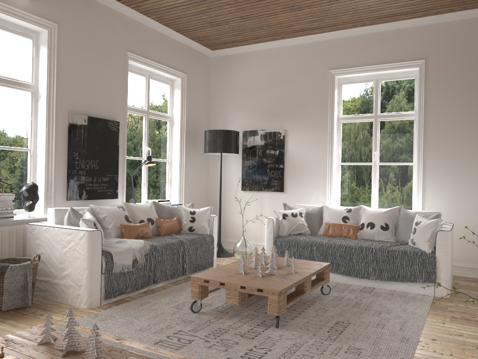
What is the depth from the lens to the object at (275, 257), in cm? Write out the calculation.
Opposite edges: (273, 245), (268, 268)
Actual size parallel to the image plane ~ 20.5 cm
Size in pixels = sqrt((273 - 268)**2 + (268 - 245)**2) = 24 px
Focal length ~ 410 px
Distance from the camera = focal length * actual size / size in pixels = 410 * 20.5 / 24 = 350.2 cm
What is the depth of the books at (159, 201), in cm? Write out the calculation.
Opposite edges: (146, 201), (170, 201)
Actual size parallel to the image plane ~ 31.8 cm
Size in pixels = 170 - 146 = 24 px
Distance from the camera = focal length * actual size / size in pixels = 410 * 31.8 / 24 = 543.2 cm
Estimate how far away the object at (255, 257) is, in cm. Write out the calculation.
Opposite edges: (256, 246), (250, 267)
Actual size parallel to the image plane ~ 19.4 cm
Size in pixels = sqrt((256 - 250)**2 + (267 - 246)**2) = 22 px
Distance from the camera = focal length * actual size / size in pixels = 410 * 19.4 / 22 = 361.5 cm
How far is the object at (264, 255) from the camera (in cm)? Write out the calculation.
Opposite edges: (262, 247), (266, 266)
Actual size parallel to the image plane ~ 17.8 cm
Size in pixels = sqrt((266 - 262)**2 + (266 - 247)**2) = 19 px
Distance from the camera = focal length * actual size / size in pixels = 410 * 17.8 / 19 = 384.1 cm
